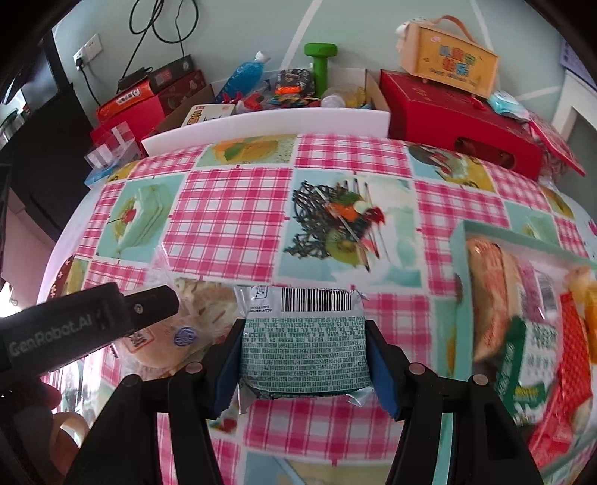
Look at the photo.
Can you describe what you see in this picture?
A black two-fingered gripper is at a small printed packet on a table with a pink checked tablecloth, with a tray of packaged items to the right and boxes and other clutter along the back.
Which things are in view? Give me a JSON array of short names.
["black gripper", "printed packet with a barcode", "pink checked tablecloth", "teal-rimmed tray of packets", "clear-wrapped items", "red boxes", "blue bottle", "orange box with a handle", "wall socket with a plug"]
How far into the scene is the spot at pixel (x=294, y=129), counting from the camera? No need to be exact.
About 11 inches
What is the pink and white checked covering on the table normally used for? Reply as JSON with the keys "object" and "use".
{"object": "tablecloth", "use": "covering and protecting a table"}
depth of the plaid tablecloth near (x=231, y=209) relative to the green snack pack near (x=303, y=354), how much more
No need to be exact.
About 5 inches
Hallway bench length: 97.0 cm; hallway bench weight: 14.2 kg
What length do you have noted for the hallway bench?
The hallway bench is noted as 97.0 cm long.
